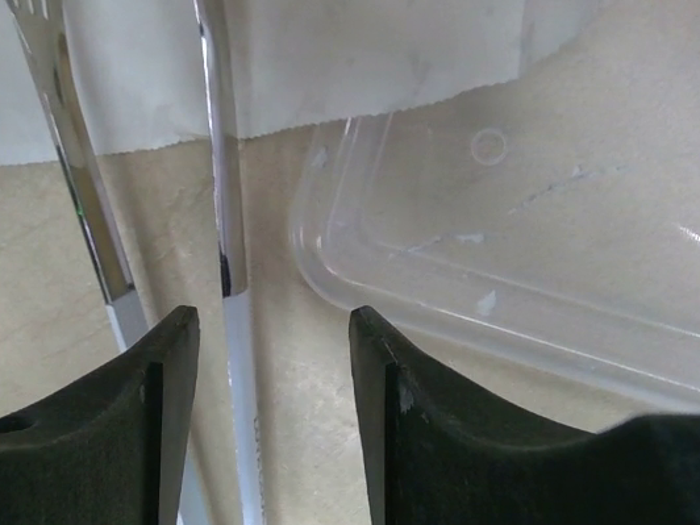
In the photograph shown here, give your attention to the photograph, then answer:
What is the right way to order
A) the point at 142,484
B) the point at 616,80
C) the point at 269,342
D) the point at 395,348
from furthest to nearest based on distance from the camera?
the point at 269,342 > the point at 616,80 > the point at 395,348 > the point at 142,484

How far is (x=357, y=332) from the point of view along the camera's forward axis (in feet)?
0.444

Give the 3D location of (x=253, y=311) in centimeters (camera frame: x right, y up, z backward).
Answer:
(-3.4, -1.7, -19.4)

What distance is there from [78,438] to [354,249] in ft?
0.435

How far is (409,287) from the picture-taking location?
189mm

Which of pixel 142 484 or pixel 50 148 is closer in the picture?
pixel 142 484

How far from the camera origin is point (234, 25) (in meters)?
0.174

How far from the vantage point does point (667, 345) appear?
18.7 centimetres

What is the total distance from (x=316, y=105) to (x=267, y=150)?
21 mm

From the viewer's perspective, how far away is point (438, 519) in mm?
71

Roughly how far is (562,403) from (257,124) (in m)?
0.134

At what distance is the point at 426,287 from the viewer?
189 mm

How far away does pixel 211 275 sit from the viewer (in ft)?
0.632

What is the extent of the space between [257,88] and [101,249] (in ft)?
0.253

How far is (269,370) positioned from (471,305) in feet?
0.235

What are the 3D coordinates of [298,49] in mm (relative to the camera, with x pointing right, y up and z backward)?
(-16, 66, -175)

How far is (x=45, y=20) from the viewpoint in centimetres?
17.4

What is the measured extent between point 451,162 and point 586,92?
0.140ft

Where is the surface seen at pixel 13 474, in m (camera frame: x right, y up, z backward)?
(-0.028, -0.018, -0.044)

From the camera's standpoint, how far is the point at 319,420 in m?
0.200

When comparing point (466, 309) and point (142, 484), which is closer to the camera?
point (142, 484)

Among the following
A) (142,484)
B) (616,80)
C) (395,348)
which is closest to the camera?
(142,484)
